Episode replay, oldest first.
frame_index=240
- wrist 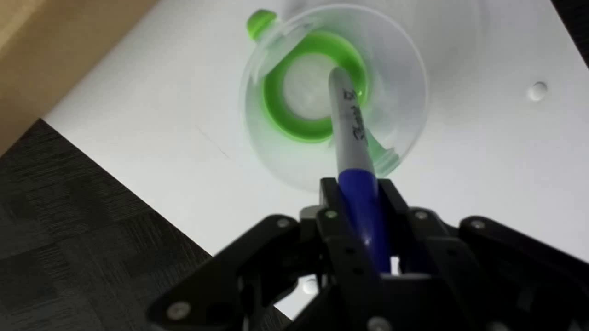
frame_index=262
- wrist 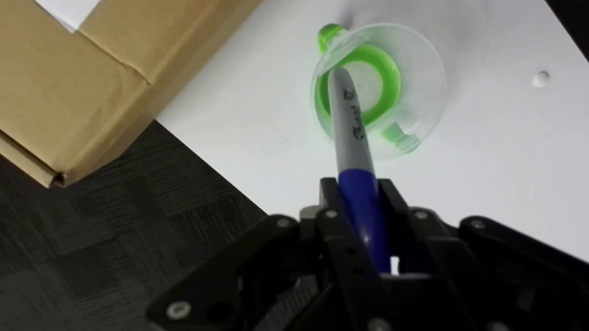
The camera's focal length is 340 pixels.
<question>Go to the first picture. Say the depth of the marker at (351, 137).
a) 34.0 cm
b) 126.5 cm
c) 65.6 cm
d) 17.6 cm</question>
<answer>d</answer>
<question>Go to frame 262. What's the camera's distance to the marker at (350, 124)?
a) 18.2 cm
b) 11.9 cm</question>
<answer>a</answer>
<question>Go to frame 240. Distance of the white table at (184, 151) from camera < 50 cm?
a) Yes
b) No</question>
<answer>a</answer>
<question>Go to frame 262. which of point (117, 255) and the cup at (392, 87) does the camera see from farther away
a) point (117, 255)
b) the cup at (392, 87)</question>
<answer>a</answer>
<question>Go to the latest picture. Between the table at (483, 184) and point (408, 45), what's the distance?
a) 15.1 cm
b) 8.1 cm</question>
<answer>a</answer>
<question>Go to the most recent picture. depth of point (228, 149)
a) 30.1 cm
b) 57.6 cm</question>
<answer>a</answer>
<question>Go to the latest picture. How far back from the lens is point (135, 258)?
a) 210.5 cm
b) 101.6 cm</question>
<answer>b</answer>
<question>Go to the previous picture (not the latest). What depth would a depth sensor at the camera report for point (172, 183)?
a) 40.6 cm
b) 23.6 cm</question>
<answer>b</answer>
